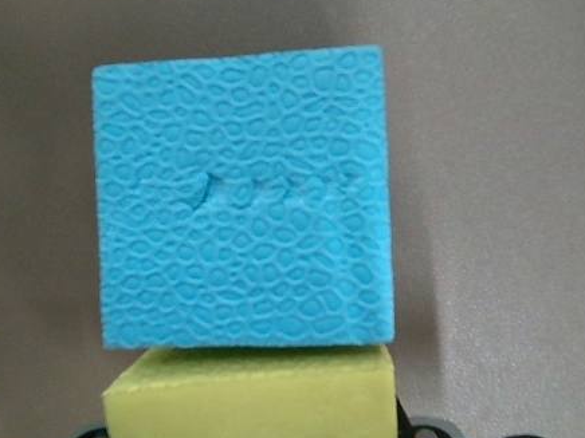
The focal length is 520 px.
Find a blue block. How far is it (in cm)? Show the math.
Location: (243, 166)
Edges: (99, 206), (388, 194)
Size in pixels = sqrt((388 - 99)^2 + (206 - 194)^2) = 289 px
True size ≈ 5.6 cm
Distance from the camera = focal length * true size / size in pixels = 520 * 5.6 / 289 = 10.1 cm
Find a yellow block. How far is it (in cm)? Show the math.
Location: (231, 431)
Edges: (111, 434), (396, 430)
Size in pixels = sqrt((396 - 111)^2 + (434 - 430)^2) = 285 px
True size ≈ 5.5 cm
Distance from the camera = focal length * true size / size in pixels = 520 * 5.5 / 285 = 10.0 cm
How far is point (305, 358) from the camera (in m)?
0.10
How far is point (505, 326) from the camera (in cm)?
15.8
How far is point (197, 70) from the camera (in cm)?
9.9
